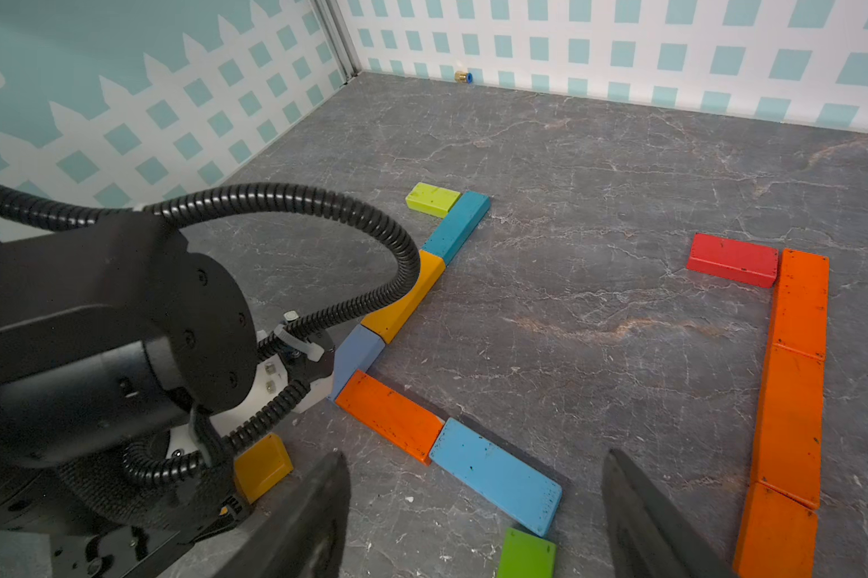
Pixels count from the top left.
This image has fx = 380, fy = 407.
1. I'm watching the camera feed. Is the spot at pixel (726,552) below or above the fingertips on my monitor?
In the picture, the spot at pixel (726,552) is below the fingertips.
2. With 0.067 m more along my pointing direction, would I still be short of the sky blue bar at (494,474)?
Yes.
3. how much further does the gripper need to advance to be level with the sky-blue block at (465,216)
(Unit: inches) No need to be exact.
12 in more.
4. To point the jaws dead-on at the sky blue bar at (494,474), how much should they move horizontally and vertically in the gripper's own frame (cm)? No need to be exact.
Shift 1 cm to the right and 13 cm down.
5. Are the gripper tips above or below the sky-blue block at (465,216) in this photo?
In the photo, the gripper tips are below the sky-blue block at (465,216).
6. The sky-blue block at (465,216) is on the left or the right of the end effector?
Left, that's it.
